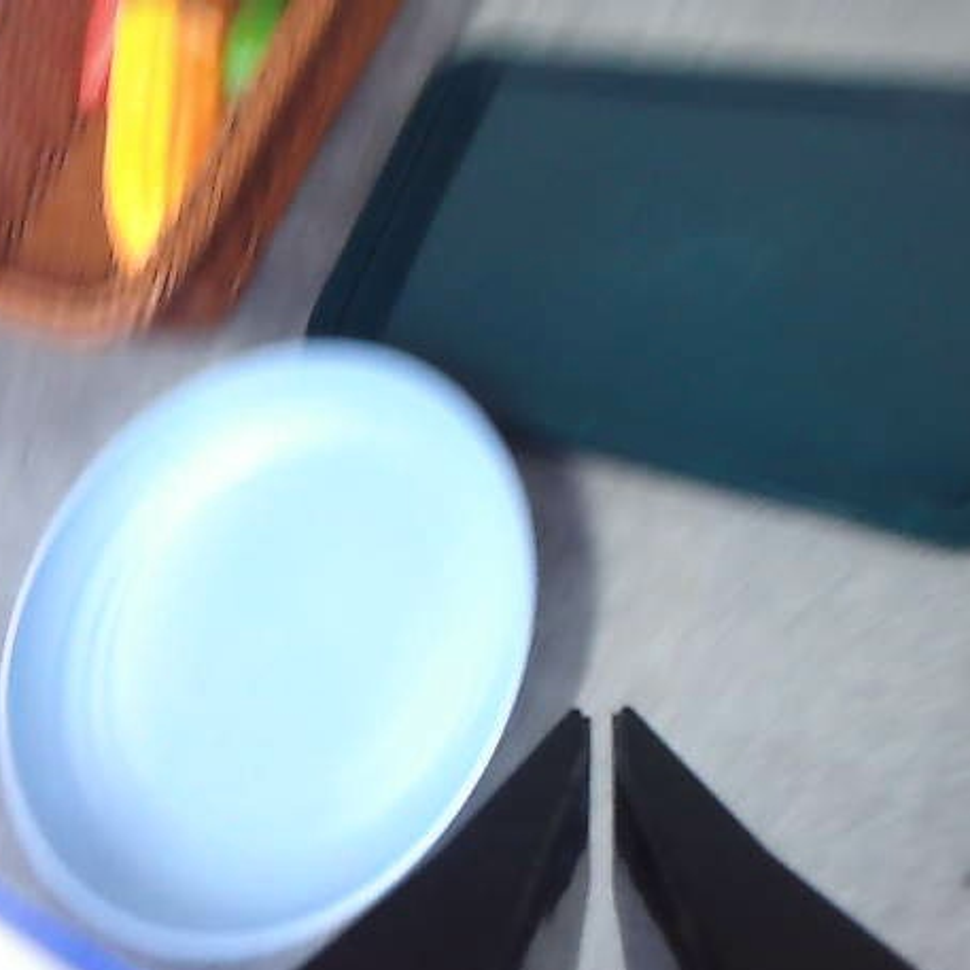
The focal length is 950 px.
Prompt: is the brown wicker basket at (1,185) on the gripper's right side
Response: No

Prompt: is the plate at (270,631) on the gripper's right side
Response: No

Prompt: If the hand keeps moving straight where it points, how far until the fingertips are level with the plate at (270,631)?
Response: 19 cm

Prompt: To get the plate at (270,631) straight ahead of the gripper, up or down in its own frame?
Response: Down

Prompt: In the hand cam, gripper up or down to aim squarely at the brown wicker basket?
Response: Up

